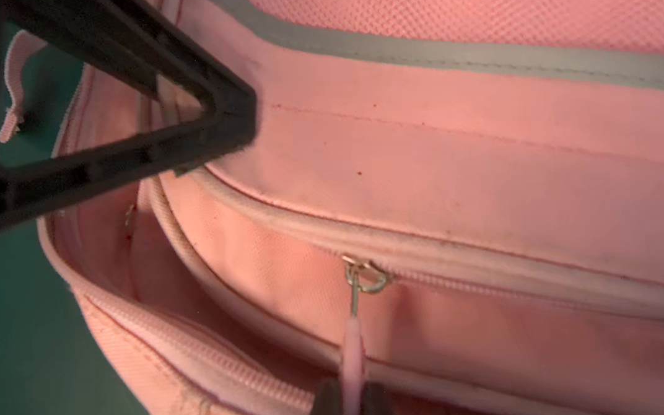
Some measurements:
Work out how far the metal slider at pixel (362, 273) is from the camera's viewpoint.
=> 0.124 m, roughly.
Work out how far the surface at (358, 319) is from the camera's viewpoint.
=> 0.123 m, roughly.
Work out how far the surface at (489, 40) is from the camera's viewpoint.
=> 0.115 m, roughly.
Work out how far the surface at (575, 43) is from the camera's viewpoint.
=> 0.110 m, roughly.
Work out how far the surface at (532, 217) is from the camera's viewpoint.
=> 0.107 m, roughly.
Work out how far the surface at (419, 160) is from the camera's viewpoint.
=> 0.116 m, roughly.
